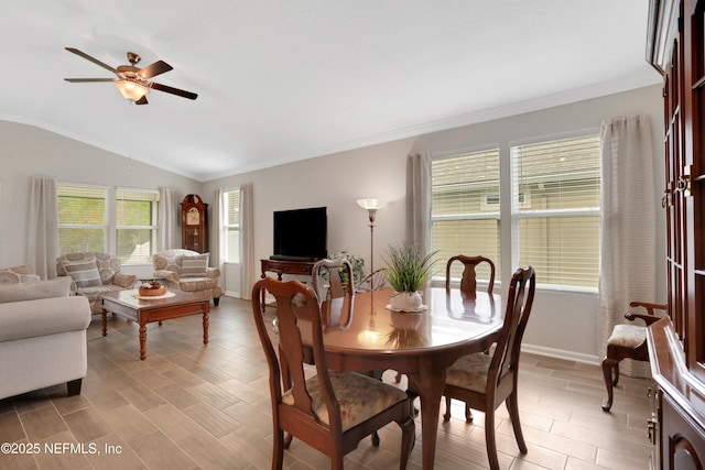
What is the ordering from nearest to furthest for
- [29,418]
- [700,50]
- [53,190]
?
[700,50] → [29,418] → [53,190]

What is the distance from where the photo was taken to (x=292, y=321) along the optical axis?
1360 millimetres

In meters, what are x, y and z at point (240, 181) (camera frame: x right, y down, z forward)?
(-2.17, -1.05, 6.68)

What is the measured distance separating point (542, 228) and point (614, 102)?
4.09 feet

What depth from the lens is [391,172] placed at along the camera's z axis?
14.7ft

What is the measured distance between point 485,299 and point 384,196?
92.6 inches

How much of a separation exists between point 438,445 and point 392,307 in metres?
0.82

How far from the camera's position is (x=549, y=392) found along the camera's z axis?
104 inches

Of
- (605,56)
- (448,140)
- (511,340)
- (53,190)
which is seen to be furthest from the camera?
(53,190)

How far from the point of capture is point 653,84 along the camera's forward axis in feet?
9.41

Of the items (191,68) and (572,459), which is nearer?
(572,459)

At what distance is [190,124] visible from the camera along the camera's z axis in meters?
4.97

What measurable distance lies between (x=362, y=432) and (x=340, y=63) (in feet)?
9.47

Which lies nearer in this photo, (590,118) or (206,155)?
(590,118)

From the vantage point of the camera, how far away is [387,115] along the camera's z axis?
157 inches

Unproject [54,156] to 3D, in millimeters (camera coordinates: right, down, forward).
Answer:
(-4866, -1277, 5625)

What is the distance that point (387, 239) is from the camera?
451 cm

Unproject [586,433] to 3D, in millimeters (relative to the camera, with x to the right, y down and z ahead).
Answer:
(1416, 1200, 2084)

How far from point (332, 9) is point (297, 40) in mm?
480

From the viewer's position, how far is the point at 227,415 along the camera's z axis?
232 cm

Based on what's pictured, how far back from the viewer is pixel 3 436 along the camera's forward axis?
6.77 feet

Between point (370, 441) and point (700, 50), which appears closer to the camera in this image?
point (700, 50)

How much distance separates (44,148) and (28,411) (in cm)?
491
